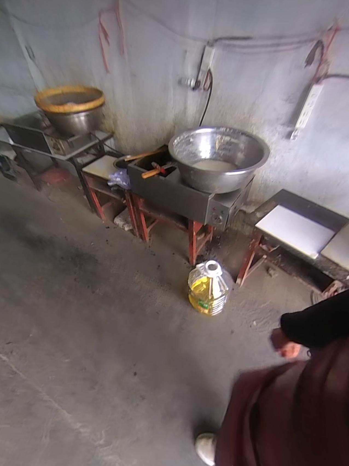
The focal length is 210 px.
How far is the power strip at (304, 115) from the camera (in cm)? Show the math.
Opposite edges: (318, 83), (293, 140)
Real span ≈ 34.4 cm
Span in pixels = √((318 - 293)² + (140 - 83)²) = 62 px
Distance from the camera = focal length × real span / span in pixels = 210 × 34.4 / 62 = 116.5 cm
